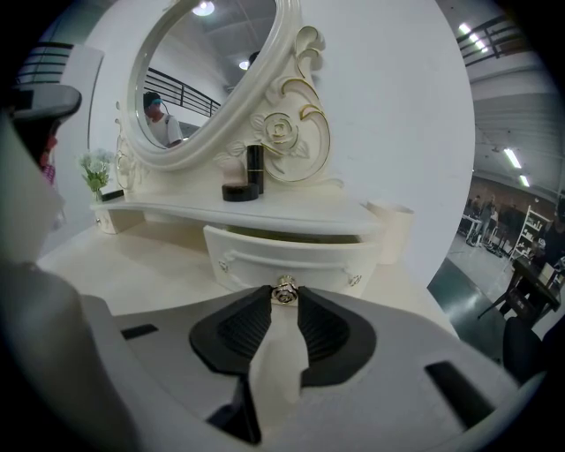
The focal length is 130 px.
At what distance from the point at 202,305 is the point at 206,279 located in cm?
11.1

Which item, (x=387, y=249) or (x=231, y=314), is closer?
(x=231, y=314)

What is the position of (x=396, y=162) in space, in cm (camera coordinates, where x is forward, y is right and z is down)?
(21.3, 23.7, -12.4)

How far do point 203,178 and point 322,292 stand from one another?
29.2 cm

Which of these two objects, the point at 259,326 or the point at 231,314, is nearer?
the point at 231,314

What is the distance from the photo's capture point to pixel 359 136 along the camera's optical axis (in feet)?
0.653

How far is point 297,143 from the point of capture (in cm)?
19.6

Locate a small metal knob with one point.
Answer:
[282,291]

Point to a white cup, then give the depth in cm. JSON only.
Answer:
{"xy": [393, 230], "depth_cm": 15.6}

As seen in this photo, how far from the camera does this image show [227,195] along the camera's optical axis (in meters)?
0.162

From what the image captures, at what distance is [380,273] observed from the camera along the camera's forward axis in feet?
0.561

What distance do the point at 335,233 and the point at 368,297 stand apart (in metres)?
0.108

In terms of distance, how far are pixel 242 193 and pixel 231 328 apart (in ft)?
0.463

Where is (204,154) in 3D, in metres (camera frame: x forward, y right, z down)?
(0.222, -0.154, -0.132)

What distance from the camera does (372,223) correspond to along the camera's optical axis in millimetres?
118

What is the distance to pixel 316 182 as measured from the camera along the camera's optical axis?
0.227m

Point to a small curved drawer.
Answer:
(291, 256)

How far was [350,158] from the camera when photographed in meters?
0.215

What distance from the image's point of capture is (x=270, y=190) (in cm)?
24.1

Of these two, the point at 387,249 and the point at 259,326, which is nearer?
the point at 259,326
